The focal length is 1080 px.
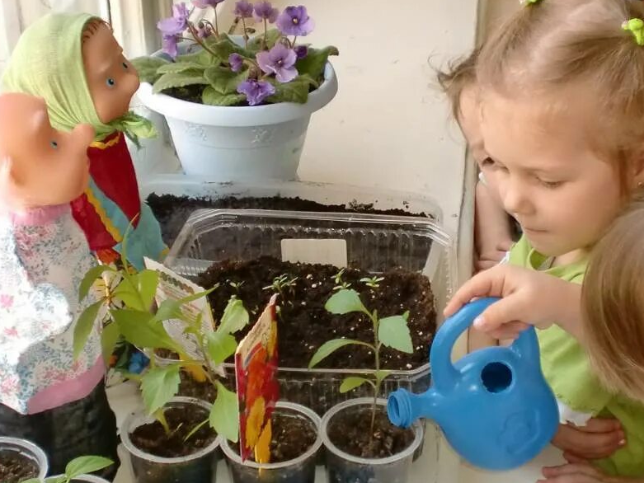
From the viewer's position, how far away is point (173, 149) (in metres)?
1.53

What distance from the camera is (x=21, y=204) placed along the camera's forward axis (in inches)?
32.6

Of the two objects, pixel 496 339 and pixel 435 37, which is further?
pixel 435 37

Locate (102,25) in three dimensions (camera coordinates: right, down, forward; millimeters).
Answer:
(-195, -193, 1000)

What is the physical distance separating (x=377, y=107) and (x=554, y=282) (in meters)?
0.74

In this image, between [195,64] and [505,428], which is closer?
[505,428]

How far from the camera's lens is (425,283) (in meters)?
1.20

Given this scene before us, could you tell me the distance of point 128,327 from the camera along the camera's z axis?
2.94ft

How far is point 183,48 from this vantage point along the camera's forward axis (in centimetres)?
139

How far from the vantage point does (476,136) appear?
1255 millimetres

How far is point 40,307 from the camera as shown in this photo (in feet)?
2.82

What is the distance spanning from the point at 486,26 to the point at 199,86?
2.66ft

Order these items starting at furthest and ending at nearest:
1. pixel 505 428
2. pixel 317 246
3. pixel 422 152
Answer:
1. pixel 422 152
2. pixel 317 246
3. pixel 505 428

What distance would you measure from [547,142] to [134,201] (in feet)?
1.41

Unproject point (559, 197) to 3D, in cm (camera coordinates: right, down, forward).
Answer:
(25, -5, 112)

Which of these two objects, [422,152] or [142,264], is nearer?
[142,264]

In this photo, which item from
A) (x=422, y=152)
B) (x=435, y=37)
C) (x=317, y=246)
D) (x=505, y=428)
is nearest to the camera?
(x=505, y=428)

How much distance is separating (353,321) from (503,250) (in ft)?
1.46

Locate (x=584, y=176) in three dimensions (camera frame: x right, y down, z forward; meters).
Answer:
(0.27, -0.07, 1.11)

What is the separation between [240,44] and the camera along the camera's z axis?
1.39 m

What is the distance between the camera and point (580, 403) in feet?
3.76

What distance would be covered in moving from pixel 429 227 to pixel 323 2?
2.66 feet

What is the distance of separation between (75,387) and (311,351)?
0.26 m
